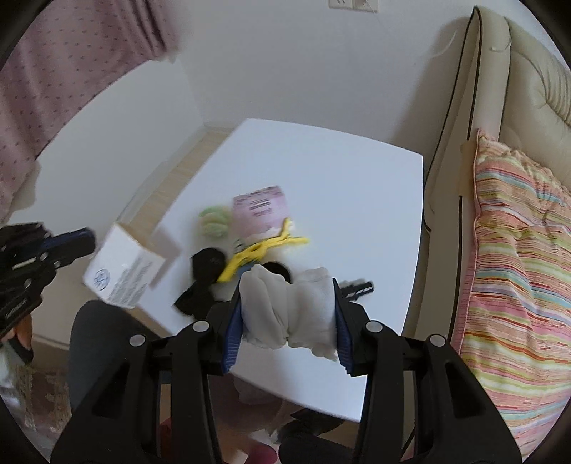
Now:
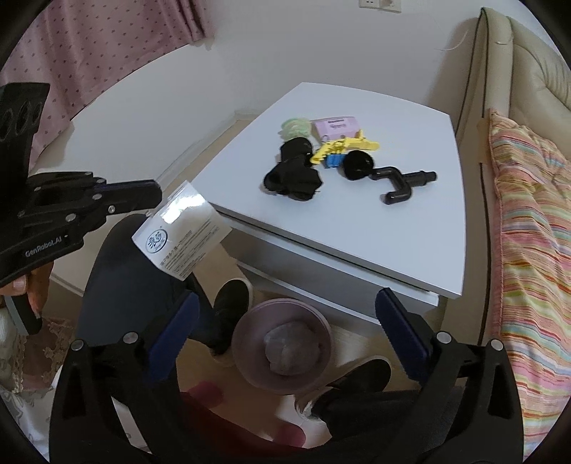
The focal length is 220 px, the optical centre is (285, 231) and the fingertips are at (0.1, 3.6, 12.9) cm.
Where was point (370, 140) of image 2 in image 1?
[296, 236]
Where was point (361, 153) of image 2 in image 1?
[277, 268]
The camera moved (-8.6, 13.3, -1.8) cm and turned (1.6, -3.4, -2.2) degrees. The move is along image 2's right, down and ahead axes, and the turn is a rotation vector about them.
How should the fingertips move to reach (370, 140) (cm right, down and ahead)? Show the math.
In image 1: (296, 236)
Lens distortion: too large to triangulate
Depth by eye ≈ 28.2 cm
Right of the camera ≈ 12.3 cm
Down from the camera ≈ -13.3 cm
From the fingertips = (right, down, depth) − fingertips = (12.3, -13.3, 28.2) − (0.1, 3.6, 12.9) = (12.2, -16.9, 15.3) cm
Between the fingers? no
